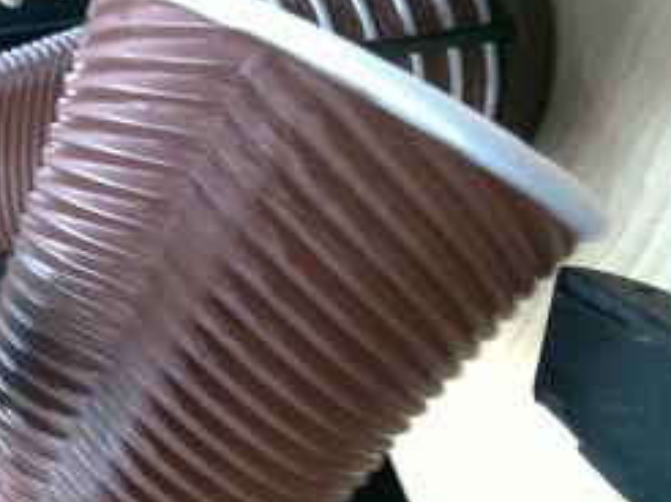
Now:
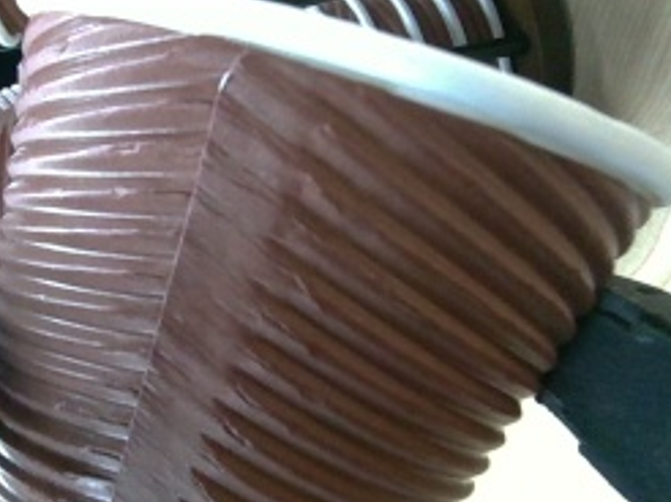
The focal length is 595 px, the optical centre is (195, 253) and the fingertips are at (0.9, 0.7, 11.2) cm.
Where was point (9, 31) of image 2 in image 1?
out of view
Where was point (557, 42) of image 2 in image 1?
[541, 28]
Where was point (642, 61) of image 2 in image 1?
[619, 48]
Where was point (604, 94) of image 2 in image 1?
[583, 79]
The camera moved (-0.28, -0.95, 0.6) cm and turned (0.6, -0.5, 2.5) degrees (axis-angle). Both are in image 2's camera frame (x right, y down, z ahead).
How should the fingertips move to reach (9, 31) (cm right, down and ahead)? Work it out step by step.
Match in image 1: out of view, so can't triangulate
Estimated depth ≈ 15.4 cm
Right of the camera = (x - centre x) · depth / focal length = (9 - 195) · 15.4 / 595 = -4.8 cm
Down from the camera = (y - centre y) · depth / focal length = (31 - 253) · 15.4 / 595 = -5.7 cm
Offset = (right, down, depth) - fingertips = (-4.8, -5.7, 15.4) - (0.9, 0.7, 11.2) = (-5.7, -6.4, 4.2) cm
If I closed now, would that point be between the fingertips? no
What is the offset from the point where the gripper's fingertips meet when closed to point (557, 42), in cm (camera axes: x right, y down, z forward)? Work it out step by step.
Match in image 1: (541, 28)
Lens distortion: small
With the camera's turn undone = (541, 28) rotated by (-0.6, 0.5, -2.5) degrees = (537, 19)
Disparity in y = 19 - 42 = -23 px
Pixels from centre = 19 - 253 = -234 px
Depth = (focal length · move down - pixels from centre · move ahead) / disparity = (595 · (-0.95) - (-234) · 0.6) / (-23) = (-565.25 - (-140.4)) / (-23) = -424.85 / (-23) = 18.5 cm
Right of the camera = (x - centre x) · depth / focal length = (557 - 195) · 18.5 / 595 = 11.3 cm
Down from the camera = (y - centre y) · depth / focal length = (42 - 253) · 18.5 / 595 = -6.6 cm
Offset = (right, down, depth) - fingertips = (11.3, -6.6, 18.5) - (0.9, 0.7, 11.2) = (10.4, -7.3, 7.3) cm
If I closed now, would that point be between the fingertips? no
